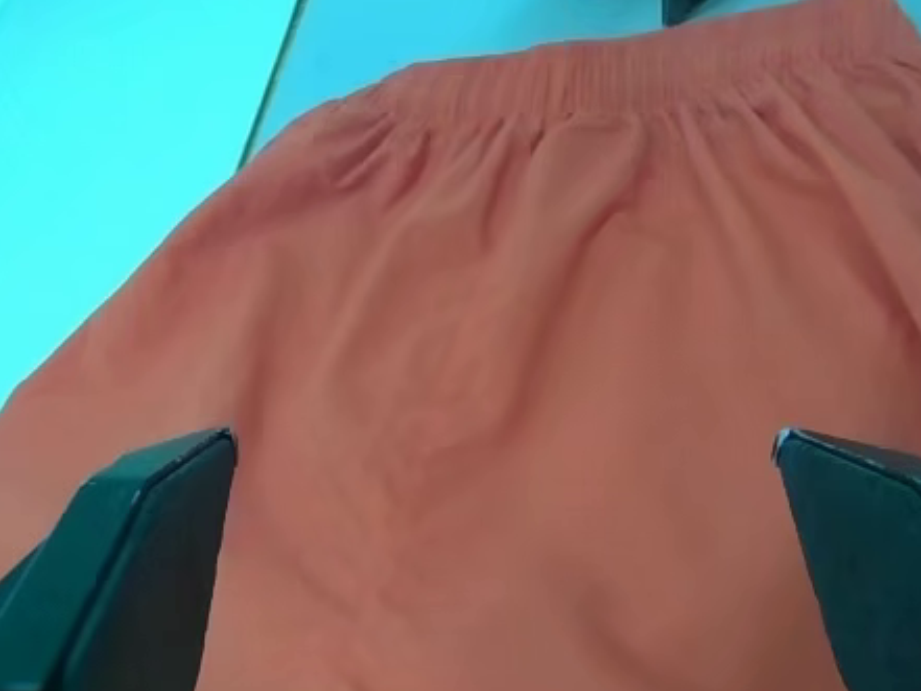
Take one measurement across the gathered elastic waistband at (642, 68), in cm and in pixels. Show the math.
Actual span ≈ 18.3 cm
Edge pixels: (405, 113), (910, 18)
Span in the image = √((910 − 405)² + (113 − 18)²) = 514 px
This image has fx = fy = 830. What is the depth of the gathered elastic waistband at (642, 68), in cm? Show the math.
Depth = focal length × actual span ÷ span in the image = 830 × 18.3 ÷ 514 = 29.6 cm
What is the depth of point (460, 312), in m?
0.284
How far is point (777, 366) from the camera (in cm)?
21.6
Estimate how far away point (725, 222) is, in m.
0.247
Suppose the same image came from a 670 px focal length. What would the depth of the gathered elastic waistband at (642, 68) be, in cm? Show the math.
Depth = focal length × actual span ÷ span in the image = 670 × 18.3 ÷ 514 = 23.9 cm
